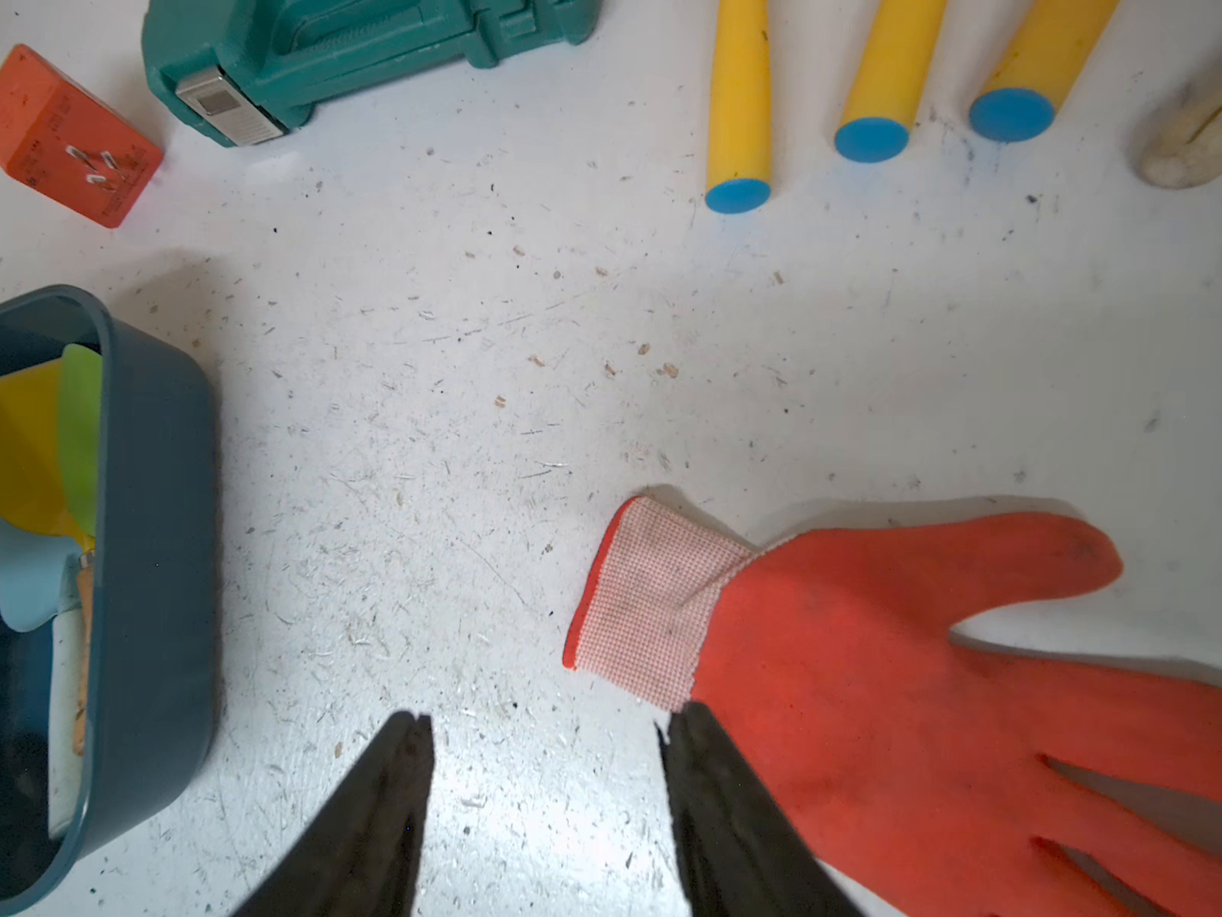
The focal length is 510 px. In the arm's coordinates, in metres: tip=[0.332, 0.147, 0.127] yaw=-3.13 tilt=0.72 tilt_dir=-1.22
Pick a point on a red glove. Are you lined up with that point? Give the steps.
Red glove: at (900, 733)
Going straight down, the gripper lands at: (618, 652)
Gap right in the image ≈ 0.089 m
Gap up in the image ≈ -0.017 m
Image right, in the arm's axes = (cos(yaw), sin(yaw)) = (cos(-3.13), sin(-3.13)) = (-1.000, -0.012)
Image up, in the arm's axes = (-sin(yaw), cos(yaw)) = (0.012, -1.000)
Move = gap right × image right + gap up × image up = 0.089 × (-1.000, -0.012) + (-0.017) × (0.012, -1.000) = (-0.089, 0.016) m
Goal = tip + move = (0.332, 0.147) + (-0.089, 0.016) = (0.243, 0.163) m
Distance to move = √((-0.089)² + 0.016²) = 0.090 m
Lined up (within 0.02 m)? 0.090 ≥ 0.02, so no
